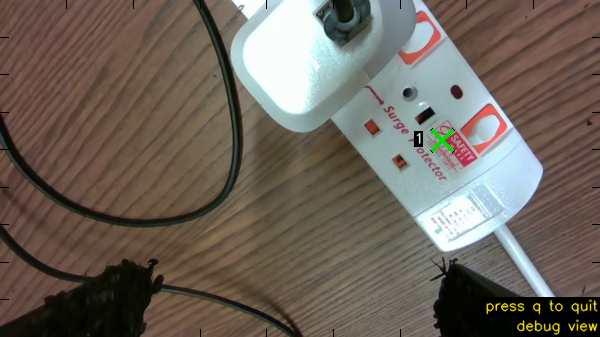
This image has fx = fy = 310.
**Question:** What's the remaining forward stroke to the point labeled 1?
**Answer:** 66 mm

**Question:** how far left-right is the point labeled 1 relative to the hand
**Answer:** right 69 mm

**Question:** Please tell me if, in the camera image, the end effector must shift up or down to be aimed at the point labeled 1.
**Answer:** up

